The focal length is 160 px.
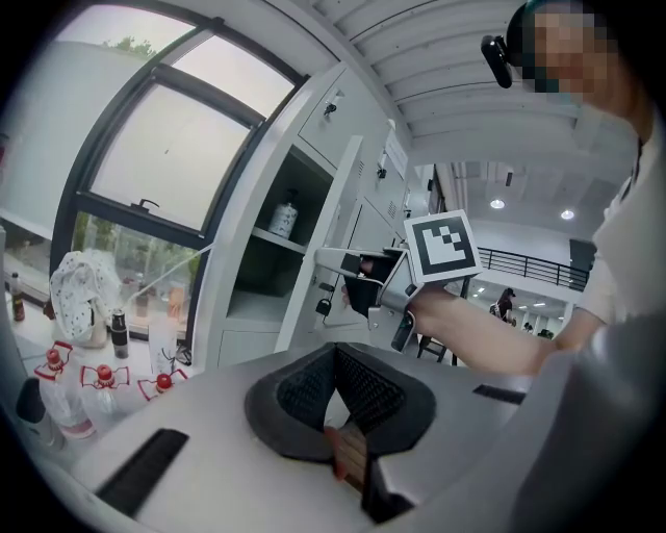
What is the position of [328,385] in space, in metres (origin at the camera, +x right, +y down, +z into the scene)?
(-0.004, 0.081, 0.092)

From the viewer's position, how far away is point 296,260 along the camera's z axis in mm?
628

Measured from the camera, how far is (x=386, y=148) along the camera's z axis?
55.5cm

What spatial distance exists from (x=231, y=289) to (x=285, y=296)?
1.125 ft

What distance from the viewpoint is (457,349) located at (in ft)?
0.437

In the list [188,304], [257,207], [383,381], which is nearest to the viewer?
[383,381]

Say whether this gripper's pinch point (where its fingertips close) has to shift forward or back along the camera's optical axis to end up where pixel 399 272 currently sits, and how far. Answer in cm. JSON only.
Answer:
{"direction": "forward", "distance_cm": 3.2}

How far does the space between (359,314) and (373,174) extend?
1.807 ft

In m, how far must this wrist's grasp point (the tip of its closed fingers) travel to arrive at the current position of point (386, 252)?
0.096

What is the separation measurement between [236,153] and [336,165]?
796mm

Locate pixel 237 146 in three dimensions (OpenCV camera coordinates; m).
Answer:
(-0.594, -0.745, 0.743)

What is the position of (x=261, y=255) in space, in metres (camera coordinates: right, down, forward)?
(-0.336, -0.050, 0.694)

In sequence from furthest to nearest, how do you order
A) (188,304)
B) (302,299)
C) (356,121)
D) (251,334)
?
(188,304), (356,121), (251,334), (302,299)

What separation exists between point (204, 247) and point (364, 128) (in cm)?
96.6

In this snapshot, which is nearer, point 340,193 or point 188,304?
point 340,193

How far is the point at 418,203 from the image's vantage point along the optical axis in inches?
34.62

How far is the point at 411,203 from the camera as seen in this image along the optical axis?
802mm

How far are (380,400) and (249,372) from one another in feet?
0.223

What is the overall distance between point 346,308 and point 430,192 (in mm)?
2813

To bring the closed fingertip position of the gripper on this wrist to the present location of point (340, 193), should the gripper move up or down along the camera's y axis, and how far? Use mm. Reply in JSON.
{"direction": "up", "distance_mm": 166}

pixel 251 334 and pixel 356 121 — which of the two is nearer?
pixel 251 334

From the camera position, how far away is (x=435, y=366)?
0.227 ft

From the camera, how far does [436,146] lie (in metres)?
1.261

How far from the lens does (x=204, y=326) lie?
310 mm

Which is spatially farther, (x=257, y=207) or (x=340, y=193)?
(x=257, y=207)

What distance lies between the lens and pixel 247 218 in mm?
283

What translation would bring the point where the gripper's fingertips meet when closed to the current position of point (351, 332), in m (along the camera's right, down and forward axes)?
(0.064, 0.221, 0.506)
